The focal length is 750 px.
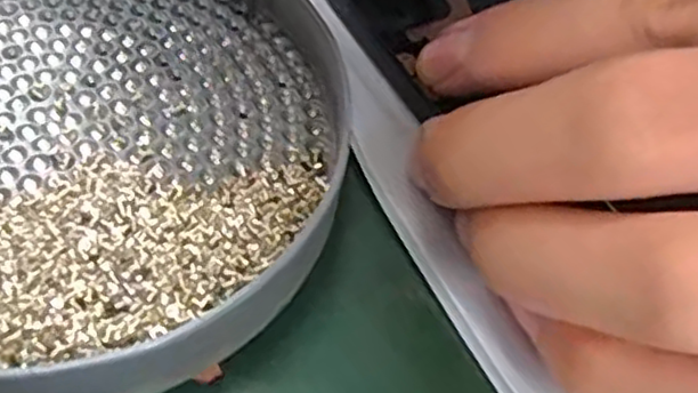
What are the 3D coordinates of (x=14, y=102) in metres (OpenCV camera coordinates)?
(-0.068, -0.020, 0.144)

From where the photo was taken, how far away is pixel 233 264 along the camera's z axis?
0.403ft

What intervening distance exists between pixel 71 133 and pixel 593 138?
0.094 meters

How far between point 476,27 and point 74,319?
0.316 ft

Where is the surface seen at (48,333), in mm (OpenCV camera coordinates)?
(-47, 21, 111)

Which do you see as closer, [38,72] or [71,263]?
[71,263]

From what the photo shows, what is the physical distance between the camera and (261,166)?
5.65 inches

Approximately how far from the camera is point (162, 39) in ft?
0.530

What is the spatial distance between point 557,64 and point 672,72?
0.140 ft

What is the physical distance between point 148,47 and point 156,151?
0.031 meters

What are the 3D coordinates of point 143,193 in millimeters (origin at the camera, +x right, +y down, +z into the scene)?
(-38, -1, 133)

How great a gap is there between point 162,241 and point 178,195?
1.2 centimetres

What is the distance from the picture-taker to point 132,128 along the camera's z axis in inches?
5.67

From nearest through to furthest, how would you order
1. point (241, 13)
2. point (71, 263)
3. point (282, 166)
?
point (71, 263), point (282, 166), point (241, 13)

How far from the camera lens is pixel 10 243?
12.2cm

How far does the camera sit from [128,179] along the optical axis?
135 mm

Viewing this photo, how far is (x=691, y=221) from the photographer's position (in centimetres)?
9.8

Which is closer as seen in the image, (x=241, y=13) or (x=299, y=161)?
(x=299, y=161)

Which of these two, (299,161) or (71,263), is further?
(299,161)

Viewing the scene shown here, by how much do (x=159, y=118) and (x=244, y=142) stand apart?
18 mm

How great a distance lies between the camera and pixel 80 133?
14.2 centimetres

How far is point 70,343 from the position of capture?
4.35 inches

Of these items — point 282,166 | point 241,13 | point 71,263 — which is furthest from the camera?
point 241,13
